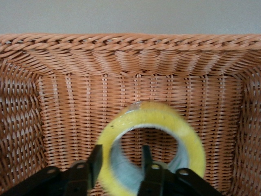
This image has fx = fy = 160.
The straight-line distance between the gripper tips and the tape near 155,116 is fifty-eight millimetres.
